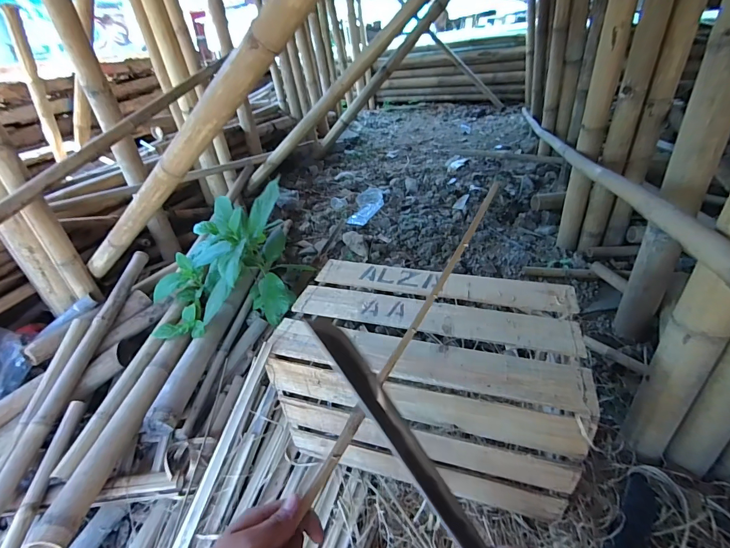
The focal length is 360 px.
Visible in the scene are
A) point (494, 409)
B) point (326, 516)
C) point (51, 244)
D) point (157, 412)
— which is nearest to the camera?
point (494, 409)

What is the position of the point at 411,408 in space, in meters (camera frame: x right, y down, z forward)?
(0.085, 0.245, 0.652)

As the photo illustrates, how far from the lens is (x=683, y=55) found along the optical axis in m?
1.09

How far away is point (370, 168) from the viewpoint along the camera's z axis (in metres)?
2.50

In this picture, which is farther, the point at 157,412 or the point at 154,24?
the point at 154,24

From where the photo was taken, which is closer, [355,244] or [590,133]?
[590,133]

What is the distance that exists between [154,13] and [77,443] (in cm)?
162.7

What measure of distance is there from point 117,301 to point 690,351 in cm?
149.6

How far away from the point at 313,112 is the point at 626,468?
1.62 metres

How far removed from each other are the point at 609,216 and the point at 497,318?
1.02 m

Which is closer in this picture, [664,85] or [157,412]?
[157,412]

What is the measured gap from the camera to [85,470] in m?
0.77

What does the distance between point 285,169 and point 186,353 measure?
174.7 cm

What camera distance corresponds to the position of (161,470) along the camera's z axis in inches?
33.13

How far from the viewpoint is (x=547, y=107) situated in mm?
2136

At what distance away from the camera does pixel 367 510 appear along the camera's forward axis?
0.79m

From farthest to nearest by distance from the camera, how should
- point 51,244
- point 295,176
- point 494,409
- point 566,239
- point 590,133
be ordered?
point 295,176, point 566,239, point 590,133, point 51,244, point 494,409

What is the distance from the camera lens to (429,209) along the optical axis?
1916 millimetres

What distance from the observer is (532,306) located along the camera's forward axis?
743 millimetres

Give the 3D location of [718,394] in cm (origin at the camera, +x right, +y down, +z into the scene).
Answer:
(66.3, 22.5, 66.9)

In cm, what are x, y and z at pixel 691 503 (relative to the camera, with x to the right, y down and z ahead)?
(62.0, 43.6, 67.8)

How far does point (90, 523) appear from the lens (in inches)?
31.58

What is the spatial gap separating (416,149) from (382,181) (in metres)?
0.73
